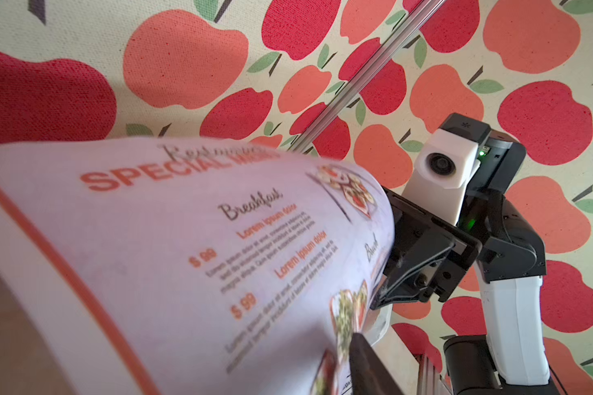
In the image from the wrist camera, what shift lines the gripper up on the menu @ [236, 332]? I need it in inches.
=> 0.6 inches left and 1.0 inches up, roughly.
